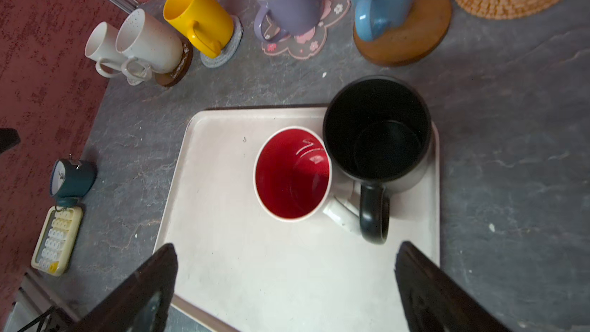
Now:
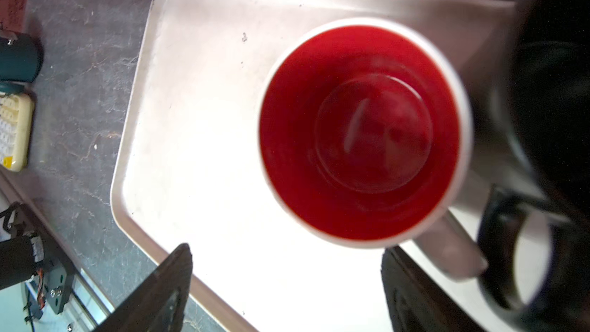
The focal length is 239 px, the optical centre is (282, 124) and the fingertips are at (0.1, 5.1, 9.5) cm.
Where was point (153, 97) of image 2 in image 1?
[186, 186]
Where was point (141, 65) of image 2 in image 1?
[178, 166]
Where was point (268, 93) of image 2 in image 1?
[257, 165]
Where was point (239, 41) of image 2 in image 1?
[242, 142]
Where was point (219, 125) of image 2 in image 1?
[231, 195]
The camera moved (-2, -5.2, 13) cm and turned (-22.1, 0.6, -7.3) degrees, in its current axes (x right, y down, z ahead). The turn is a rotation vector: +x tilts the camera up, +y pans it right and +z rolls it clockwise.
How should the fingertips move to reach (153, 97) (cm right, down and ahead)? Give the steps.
Match in image 1: (186, 186)
Lens distortion: small
Corrected for the turn = (186, 186) rotated by (22.1, -0.6, 7.3) degrees = (183, 80)
Shift in x = 183 − 153 = 30 px
Pixels from centre = 183 − 282 = -99 px
Depth = (focal length × move right − pixels from centre × move ahead) / shift = (239 × (-2) − (-99) × 13) / 30 = (-478 − (-1287)) / 30 = 809 / 30 = 27.0 cm
Right of the camera ≈ -14.5 cm
Down from the camera ≈ -2.8 cm
Offset = (right, down, depth) − fingertips = (-14.5, -2.8, 27.0) − (0.1, 5.1, 9.5) = (-14.6, -7.9, 17.5) cm
Would the fingertips close on that exact spot? no
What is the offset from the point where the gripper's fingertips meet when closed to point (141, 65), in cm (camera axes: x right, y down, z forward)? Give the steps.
Match in image 1: (178, 166)
Lens distortion: small
Corrected for the turn = (178, 166) rotated by (22.1, -0.6, 7.3) degrees = (174, 59)
Shift in x = 174 − 141 = 33 px
Pixels from centre = 174 − 282 = -108 px
Depth = (focal length × move right − pixels from centre × move ahead) / shift = (239 × (-2) − (-108) × 13) / 33 = (-478 − (-1404)) / 33 = 926 / 33 = 28.1 cm
Right of the camera ≈ -16.6 cm
Down from the camera ≈ -6.5 cm
Offset = (right, down, depth) − fingertips = (-16.6, -6.5, 28.1) − (0.1, 5.1, 9.5) = (-16.7, -11.6, 18.6) cm
Would the fingertips close on that exact spot? no
